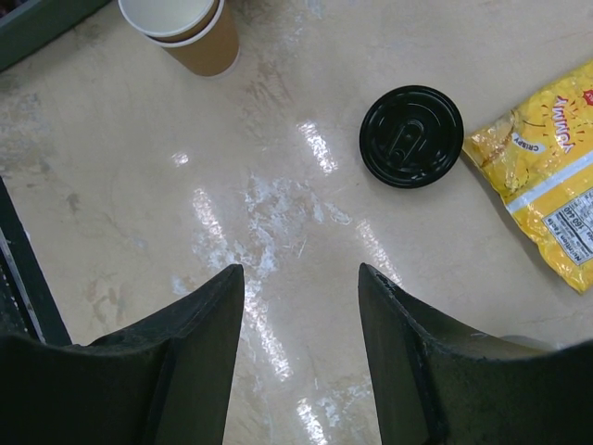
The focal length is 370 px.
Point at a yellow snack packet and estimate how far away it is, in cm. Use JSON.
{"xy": [534, 155], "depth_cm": 33.0}
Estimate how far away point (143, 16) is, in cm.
31.4
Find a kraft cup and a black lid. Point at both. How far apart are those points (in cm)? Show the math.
Kraft cup: at (171, 20), depth ≈ 31.9 cm
Black lid: at (412, 127), depth ≈ 33.5 cm
Offset across the image ≈ 23.5 cm
Depth offset = 33.5 - 31.9 = 1.6 cm
Straight-line distance = √(offset across the image² + depth offset²) = √(23.5² + 1.6²) = 23.6 cm
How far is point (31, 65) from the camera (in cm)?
43.5
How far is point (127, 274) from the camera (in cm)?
40.1
